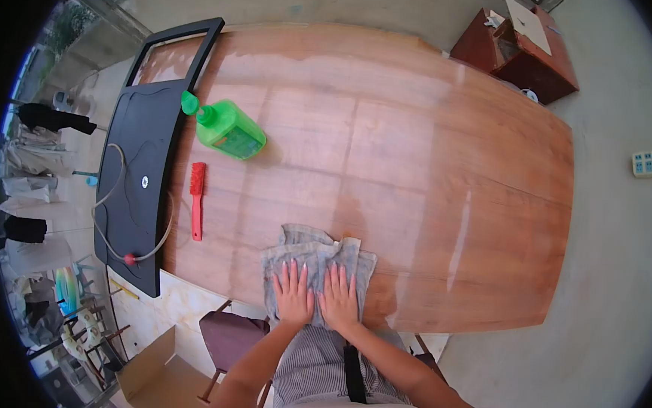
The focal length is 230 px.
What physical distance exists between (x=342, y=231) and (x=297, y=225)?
10.8cm

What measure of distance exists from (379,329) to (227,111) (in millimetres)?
623

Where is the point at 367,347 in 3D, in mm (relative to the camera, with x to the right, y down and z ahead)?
(86, 317, 428)

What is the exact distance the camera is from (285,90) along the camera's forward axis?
55.1 centimetres

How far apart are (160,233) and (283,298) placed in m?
0.42

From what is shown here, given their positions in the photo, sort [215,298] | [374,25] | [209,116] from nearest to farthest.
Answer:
[209,116], [374,25], [215,298]

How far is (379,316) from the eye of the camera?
536 mm

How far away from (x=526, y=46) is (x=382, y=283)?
96.4 cm

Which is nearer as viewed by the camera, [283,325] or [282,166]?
[283,325]

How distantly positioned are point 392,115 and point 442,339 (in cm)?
148.1

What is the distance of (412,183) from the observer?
1.733 feet

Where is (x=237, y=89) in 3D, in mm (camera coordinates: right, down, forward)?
(-258, -322, 560)

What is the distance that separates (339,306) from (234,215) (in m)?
0.34

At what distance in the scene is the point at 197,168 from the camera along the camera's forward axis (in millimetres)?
545

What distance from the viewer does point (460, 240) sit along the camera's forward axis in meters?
0.52

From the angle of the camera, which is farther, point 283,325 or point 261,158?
point 261,158

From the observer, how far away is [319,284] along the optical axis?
529 millimetres

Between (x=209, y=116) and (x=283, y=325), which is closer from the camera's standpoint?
(x=209, y=116)

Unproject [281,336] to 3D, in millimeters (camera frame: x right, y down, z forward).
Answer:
(-105, 291, 440)

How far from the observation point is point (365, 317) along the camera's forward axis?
0.54 meters

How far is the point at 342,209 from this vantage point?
54.6 centimetres

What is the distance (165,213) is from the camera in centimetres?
57.9

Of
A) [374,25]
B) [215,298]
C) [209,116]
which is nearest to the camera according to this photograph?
[209,116]
